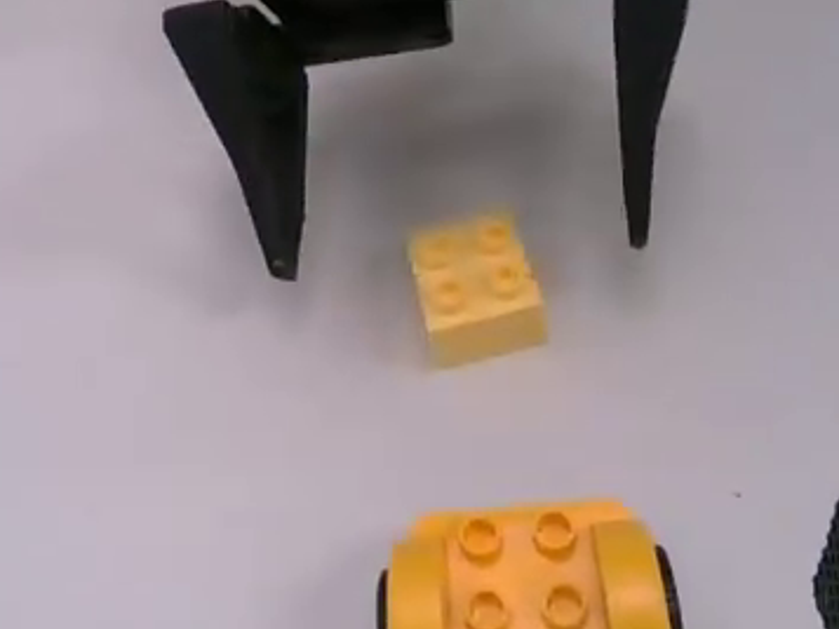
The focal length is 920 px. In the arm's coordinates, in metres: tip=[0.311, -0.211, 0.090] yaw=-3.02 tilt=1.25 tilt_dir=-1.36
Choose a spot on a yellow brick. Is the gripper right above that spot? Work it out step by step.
Yellow brick: at (478, 287)
Going straight down, the gripper lands: below the picture
Gap right in the picture ≈ 0.001 m
Gap up in the picture ≈ 0.121 m
Picture right, in the arm's axes = (cos(yaw), sin(yaw)) = (cos(-3.02), sin(-3.02)) = (-0.993, -0.121)
Picture up, in the arm's axes = (-sin(yaw), cos(yaw)) = (0.121, -0.993)
Move = gap right × picture right + gap up × picture up = 0.001 × (-0.993, -0.121) + 0.121 × (0.121, -0.993) = (0.014, -0.120) m
Target = tip + move = (0.311, -0.211) + (0.014, -0.120) = (0.325, -0.331) m
Length of the move = √(0.014² + (-0.120)²) = 0.121 m
Lined up (within 0.02 m)? 0.121 ≥ 0.02, so no
